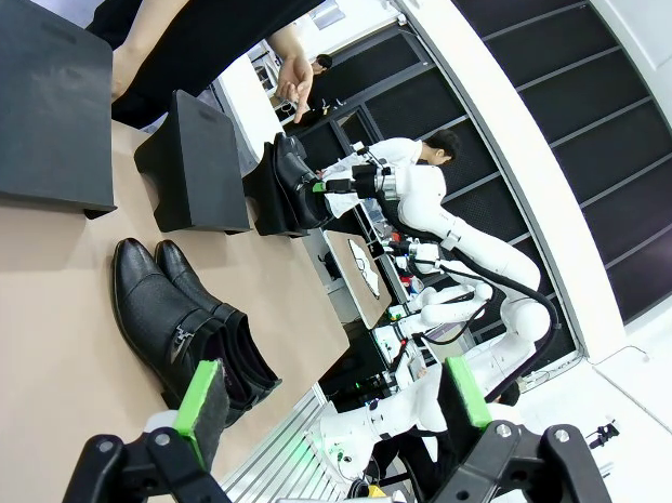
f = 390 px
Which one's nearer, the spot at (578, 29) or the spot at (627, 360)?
The spot at (627, 360).
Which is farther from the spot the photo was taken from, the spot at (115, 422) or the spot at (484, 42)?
The spot at (484, 42).
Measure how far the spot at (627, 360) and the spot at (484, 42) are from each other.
12.1 feet.
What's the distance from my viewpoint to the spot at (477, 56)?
12.3 feet.
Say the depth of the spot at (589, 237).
11.4 feet.
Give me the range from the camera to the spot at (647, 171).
10.7 feet.
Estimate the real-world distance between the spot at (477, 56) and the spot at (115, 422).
14.8 feet.
